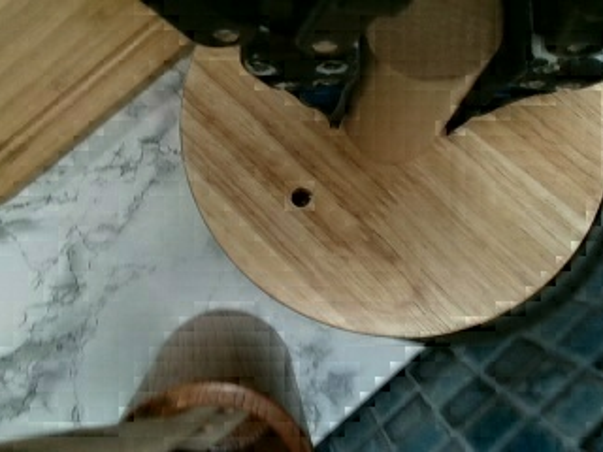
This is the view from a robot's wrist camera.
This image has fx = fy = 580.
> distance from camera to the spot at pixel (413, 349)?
396 millimeters
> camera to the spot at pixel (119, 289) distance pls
373 millimeters
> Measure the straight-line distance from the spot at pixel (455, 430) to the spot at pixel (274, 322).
129 millimeters
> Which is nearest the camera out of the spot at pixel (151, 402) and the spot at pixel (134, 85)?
The spot at pixel (151, 402)
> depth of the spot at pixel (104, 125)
367 millimeters
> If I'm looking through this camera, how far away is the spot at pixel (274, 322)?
382 millimeters
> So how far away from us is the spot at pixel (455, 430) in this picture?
316 millimeters
